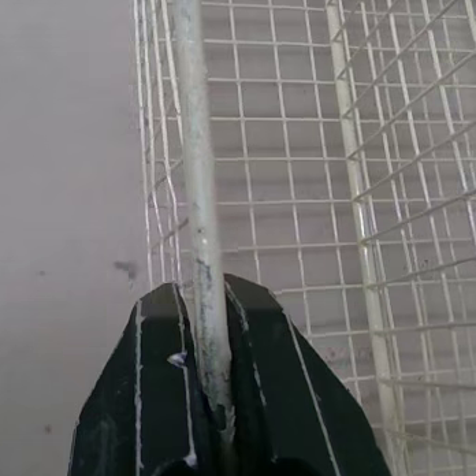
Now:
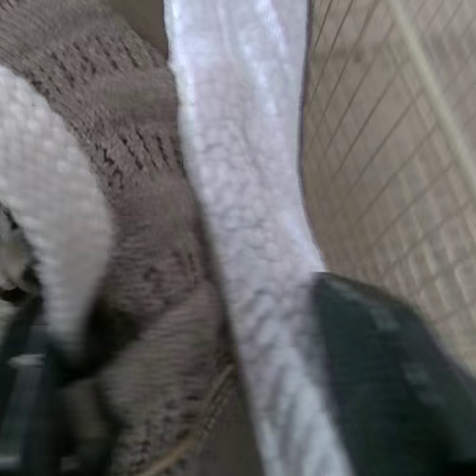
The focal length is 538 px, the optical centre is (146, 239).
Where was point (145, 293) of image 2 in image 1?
moved
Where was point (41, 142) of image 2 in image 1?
moved
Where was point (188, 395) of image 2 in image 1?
moved
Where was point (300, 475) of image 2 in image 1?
moved
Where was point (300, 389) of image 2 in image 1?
moved
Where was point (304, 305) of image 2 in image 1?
moved
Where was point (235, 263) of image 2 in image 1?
moved
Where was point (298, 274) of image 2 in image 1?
moved
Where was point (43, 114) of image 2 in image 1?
moved
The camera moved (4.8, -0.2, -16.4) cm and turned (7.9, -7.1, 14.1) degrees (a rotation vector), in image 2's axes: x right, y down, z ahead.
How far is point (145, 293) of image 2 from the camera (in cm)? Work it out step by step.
In image 1: it moved, so can't triangulate
Depth: about 8.4 cm
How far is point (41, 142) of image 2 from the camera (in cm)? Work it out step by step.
In image 1: it moved, so can't triangulate
Depth: about 6.6 cm
